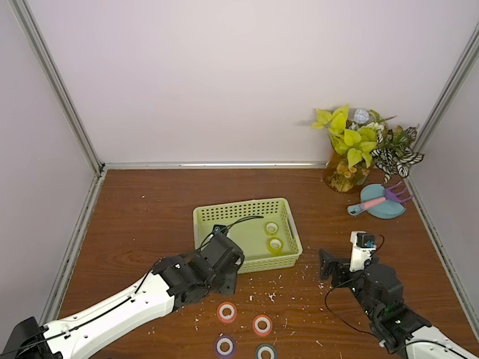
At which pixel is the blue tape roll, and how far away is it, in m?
(266, 354), 0.812 m
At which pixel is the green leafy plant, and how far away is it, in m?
(388, 151), 0.913 m
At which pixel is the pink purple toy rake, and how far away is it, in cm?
(389, 196), 113.3 cm
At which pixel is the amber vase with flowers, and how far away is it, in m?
(343, 177), 1.104 m
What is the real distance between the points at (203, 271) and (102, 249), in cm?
52.2
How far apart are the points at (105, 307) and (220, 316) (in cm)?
45.2
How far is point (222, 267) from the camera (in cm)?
60.9
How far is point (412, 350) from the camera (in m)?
0.577
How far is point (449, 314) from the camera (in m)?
0.881
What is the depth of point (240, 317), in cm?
87.3
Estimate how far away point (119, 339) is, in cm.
49.5
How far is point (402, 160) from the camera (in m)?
0.943
